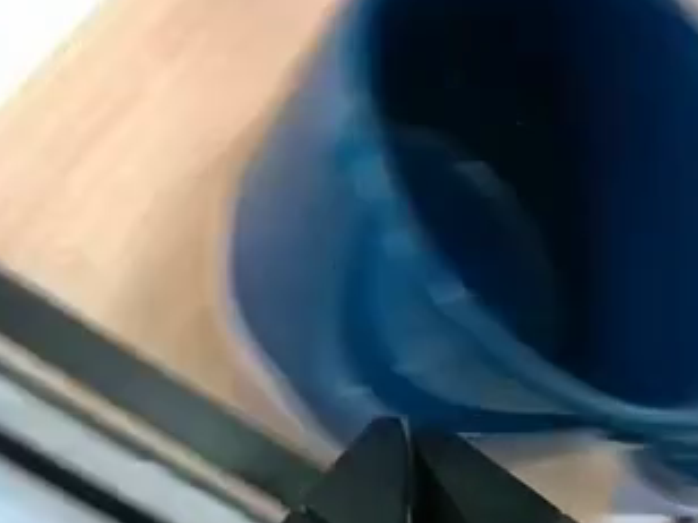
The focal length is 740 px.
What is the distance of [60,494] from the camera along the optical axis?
28.6 cm

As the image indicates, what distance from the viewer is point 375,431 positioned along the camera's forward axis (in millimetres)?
98

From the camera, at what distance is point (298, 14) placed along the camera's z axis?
225mm

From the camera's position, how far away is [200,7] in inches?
8.28

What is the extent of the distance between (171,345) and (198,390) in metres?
0.013

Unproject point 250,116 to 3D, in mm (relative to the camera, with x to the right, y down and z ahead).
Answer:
(-27, -40, 206)

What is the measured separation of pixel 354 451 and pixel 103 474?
197mm

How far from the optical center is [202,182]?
0.633 ft

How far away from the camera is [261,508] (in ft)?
0.535

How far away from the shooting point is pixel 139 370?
0.157m

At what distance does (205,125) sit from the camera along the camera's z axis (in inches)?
7.81

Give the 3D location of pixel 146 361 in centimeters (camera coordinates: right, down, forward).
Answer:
(-4.5, 2.2, 15.9)

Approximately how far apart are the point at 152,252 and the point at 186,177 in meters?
0.023

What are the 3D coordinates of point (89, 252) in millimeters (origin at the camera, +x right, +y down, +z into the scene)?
(-61, -2, 173)

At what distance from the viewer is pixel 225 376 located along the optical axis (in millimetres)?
176

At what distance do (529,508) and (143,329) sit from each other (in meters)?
0.119

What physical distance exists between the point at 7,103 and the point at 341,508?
0.146 meters
